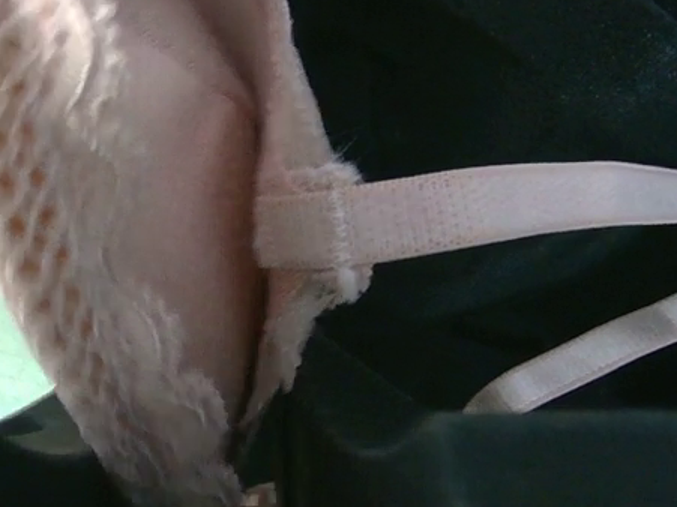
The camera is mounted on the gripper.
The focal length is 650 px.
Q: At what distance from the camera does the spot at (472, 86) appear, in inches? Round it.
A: 6 inches
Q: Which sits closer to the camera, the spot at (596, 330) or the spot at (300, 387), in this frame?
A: the spot at (300, 387)
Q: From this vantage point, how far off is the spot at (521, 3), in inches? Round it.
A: 5 inches
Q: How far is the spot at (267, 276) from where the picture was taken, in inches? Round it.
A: 4 inches
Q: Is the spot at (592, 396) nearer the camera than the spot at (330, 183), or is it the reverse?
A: the spot at (330, 183)
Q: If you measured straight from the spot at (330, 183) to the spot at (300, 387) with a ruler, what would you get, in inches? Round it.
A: 1 inch
